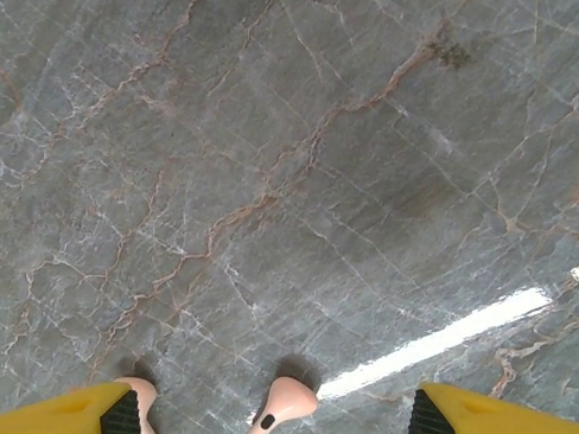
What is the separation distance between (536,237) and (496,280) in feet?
0.054

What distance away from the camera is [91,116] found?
0.491 ft

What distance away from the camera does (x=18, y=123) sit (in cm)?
15.5

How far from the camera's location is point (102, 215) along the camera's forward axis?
15.7cm

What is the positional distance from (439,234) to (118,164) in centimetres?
10.5

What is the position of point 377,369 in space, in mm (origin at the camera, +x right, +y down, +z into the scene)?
(29, 50, 153)

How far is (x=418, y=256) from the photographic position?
142mm

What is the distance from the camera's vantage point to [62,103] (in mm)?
150

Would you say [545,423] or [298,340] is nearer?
[545,423]

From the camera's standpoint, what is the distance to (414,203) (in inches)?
5.43

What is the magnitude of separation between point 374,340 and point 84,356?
4.31 inches

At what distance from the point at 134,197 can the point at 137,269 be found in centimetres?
2.6

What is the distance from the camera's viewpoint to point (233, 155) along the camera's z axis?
0.473 feet

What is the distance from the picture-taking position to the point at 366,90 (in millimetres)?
133

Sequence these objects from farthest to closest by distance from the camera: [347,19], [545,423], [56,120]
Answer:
[56,120]
[347,19]
[545,423]

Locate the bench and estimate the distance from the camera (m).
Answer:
(304, 128), 0.139 m

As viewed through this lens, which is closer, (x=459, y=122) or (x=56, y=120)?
(x=459, y=122)

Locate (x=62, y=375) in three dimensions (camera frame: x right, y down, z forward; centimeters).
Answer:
(-9.0, 6.3, 17.8)
